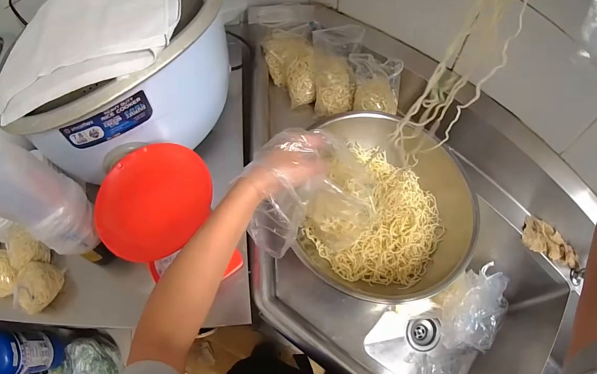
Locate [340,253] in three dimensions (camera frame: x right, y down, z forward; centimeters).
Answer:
(7.4, 11.7, 56.3)

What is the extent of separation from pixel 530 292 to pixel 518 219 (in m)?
0.255

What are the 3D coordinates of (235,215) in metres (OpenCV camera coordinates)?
(-0.064, 0.029, 0.322)

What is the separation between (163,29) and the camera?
13.91 inches

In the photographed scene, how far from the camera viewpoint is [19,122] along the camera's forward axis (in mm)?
319

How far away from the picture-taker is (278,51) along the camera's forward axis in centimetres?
74.3

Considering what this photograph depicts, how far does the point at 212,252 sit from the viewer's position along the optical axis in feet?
0.992

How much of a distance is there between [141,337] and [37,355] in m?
0.902

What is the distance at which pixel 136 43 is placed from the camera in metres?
0.335

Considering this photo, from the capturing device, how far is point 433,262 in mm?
549

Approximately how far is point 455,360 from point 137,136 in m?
0.988

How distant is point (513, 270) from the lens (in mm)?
745

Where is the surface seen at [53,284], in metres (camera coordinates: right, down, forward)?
(-0.451, 0.162, 0.448)

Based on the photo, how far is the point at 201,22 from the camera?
0.402 m

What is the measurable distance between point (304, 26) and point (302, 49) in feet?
0.209

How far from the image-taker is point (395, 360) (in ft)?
2.692
